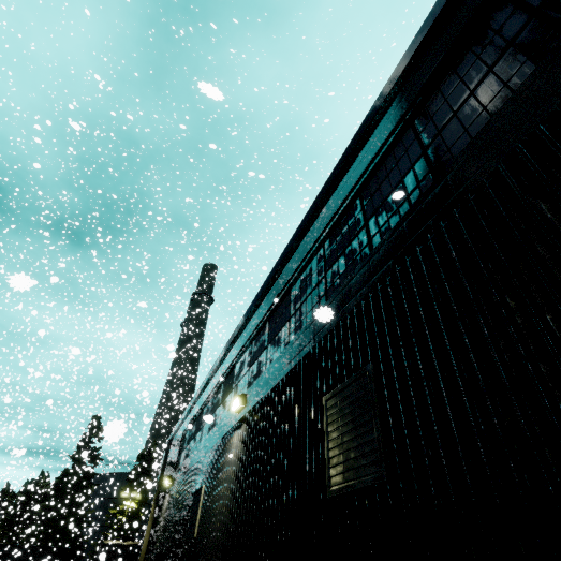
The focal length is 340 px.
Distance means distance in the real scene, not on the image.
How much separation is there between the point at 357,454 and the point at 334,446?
0.46 meters

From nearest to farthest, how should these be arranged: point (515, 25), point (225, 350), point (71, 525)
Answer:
point (515, 25) < point (225, 350) < point (71, 525)

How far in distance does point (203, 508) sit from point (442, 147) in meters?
8.89

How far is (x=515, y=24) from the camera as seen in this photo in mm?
2980

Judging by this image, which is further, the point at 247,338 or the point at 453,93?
the point at 247,338

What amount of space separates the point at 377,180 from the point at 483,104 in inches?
69.1

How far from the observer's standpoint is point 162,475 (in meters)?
17.1

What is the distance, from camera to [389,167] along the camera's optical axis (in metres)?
4.51

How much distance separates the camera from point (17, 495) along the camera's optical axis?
4181 centimetres

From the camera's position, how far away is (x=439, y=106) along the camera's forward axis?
12.4 feet

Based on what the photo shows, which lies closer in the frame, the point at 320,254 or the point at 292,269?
the point at 320,254

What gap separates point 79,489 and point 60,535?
16.1ft

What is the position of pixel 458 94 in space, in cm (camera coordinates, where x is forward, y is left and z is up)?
(351, -191, 199)

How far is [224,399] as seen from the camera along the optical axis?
1005 centimetres

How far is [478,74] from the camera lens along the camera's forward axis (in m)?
3.28

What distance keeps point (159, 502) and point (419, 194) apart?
17.6 meters

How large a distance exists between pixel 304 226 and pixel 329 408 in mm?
3548

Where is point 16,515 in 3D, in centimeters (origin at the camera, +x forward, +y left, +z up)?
(4202, 3016, -2679)

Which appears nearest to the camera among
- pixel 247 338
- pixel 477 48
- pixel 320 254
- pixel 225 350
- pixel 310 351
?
pixel 477 48

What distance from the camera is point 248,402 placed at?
723cm

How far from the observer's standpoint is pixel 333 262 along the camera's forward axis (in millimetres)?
5456

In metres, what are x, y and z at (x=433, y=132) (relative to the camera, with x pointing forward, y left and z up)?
(3.76, -1.75, 1.69)

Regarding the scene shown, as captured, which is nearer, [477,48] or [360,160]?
[477,48]
